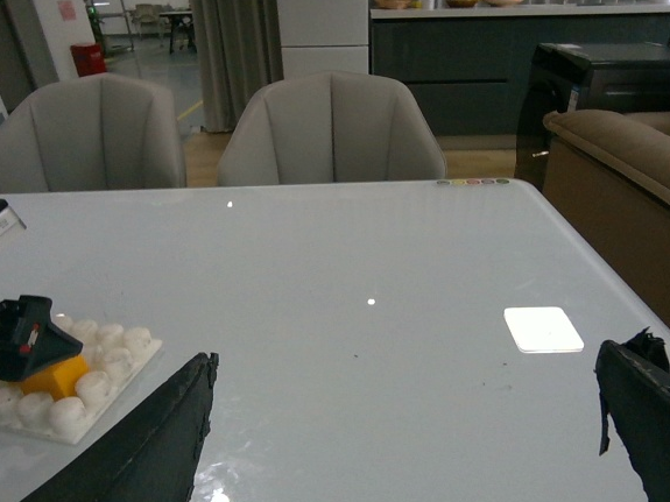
<question>Between the spot at pixel [326, 325] and the block at [55, 377], which is further from where the shot was taken?
(1) the block at [55, 377]
(2) the spot at pixel [326, 325]</question>
<answer>2</answer>
<question>From the camera, how far is the spot at pixel [223, 410]?
(1) 1237 millimetres
(2) 723 millimetres
(3) 423 millimetres
(4) 2118 millimetres</question>
<answer>3</answer>
<question>Now find how far the spot at pixel [223, 410] is from the block at [55, 377].
(1) 306 millimetres
(2) 143 millimetres</question>
<answer>2</answer>
<question>Checking: how far is the spot at pixel [491, 359] from my camera right now?
(1) 472 millimetres
(2) 692 millimetres
(3) 322 millimetres</question>
<answer>1</answer>
<question>Estimate the distance from the camera to the spot at pixel [126, 175].
(1) 1044 millimetres
(2) 745 millimetres
(3) 1463 millimetres</question>
<answer>1</answer>
<question>In three-dimensional space, how far apart are the spot at pixel [428, 270] and the spot at pixel [491, 359]?
(1) 824 millimetres
(2) 1781 millimetres
(3) 176 millimetres
(4) 381 millimetres</question>
<answer>3</answer>
<question>Looking at this photo, what's the depth of the spot at pixel [428, 270]?
(1) 622 millimetres
(2) 304 millimetres</question>
<answer>1</answer>
<question>Which is at a greater distance from the camera, the spot at pixel [4, 358] or the spot at pixel [414, 183]?
(1) the spot at pixel [414, 183]
(2) the spot at pixel [4, 358]</question>
<answer>1</answer>
